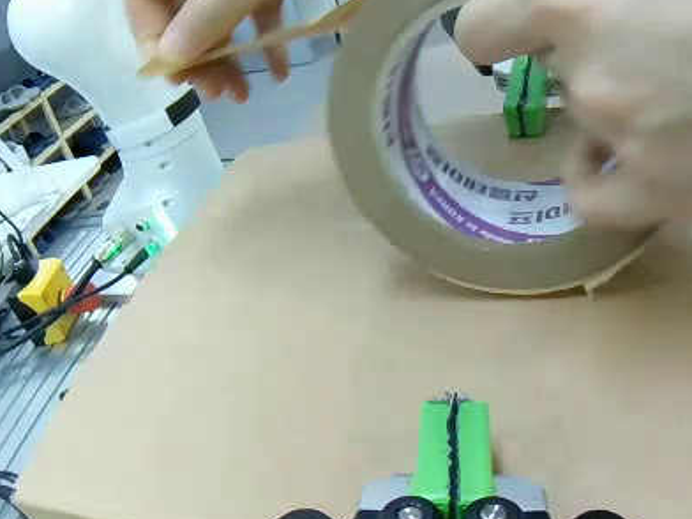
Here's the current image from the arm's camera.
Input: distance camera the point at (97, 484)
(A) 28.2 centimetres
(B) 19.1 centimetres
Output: (B) 19.1 centimetres
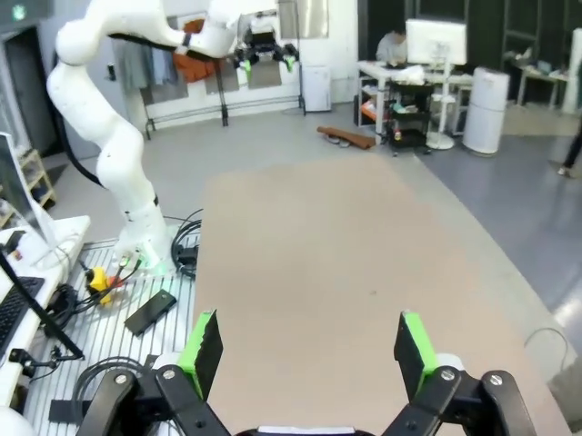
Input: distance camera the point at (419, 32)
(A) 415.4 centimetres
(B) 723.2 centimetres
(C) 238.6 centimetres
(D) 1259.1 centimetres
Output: (C) 238.6 centimetres
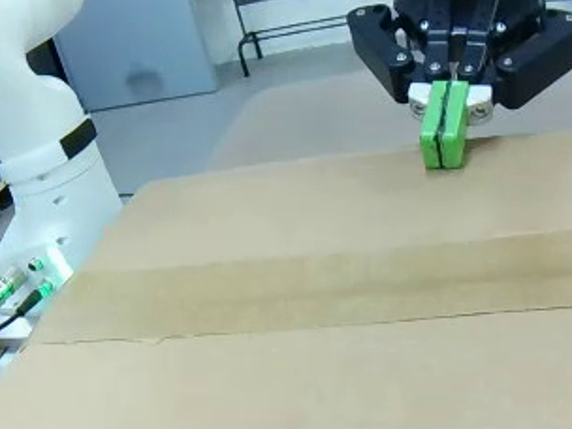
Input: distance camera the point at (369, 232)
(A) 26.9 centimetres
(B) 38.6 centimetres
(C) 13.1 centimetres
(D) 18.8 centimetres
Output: (A) 26.9 centimetres
